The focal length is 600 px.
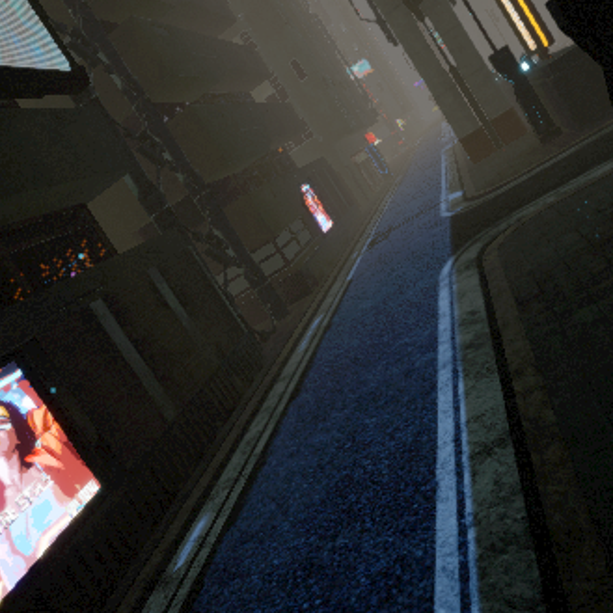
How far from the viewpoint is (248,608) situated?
209 inches

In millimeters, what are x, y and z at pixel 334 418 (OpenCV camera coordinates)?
(352, 1430, 8024)

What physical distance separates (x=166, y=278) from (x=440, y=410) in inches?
251

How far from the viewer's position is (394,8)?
21236mm

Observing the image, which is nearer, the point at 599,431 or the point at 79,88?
the point at 599,431

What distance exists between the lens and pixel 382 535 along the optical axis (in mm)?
5118

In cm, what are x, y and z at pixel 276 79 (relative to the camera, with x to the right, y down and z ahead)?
(-175, -1331, 3358)

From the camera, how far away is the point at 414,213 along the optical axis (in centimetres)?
2034

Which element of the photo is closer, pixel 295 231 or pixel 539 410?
pixel 539 410

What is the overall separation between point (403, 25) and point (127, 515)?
64.8ft

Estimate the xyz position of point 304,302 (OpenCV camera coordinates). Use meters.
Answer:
(-0.08, -0.17, 16.91)

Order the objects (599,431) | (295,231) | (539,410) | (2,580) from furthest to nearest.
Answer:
(295,231) → (2,580) → (539,410) → (599,431)

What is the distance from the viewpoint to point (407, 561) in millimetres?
4658

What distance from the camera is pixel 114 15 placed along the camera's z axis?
58.3 feet

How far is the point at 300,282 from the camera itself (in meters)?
17.5

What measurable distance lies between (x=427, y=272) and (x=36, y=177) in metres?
7.42

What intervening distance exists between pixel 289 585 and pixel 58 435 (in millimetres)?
3732

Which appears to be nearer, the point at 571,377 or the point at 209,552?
the point at 571,377

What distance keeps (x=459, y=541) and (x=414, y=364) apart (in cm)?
368

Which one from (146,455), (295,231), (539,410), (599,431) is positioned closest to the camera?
(599,431)

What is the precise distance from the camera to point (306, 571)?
17.4 ft

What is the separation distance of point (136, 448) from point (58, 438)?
4.19 ft

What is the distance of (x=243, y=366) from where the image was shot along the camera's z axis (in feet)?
39.4
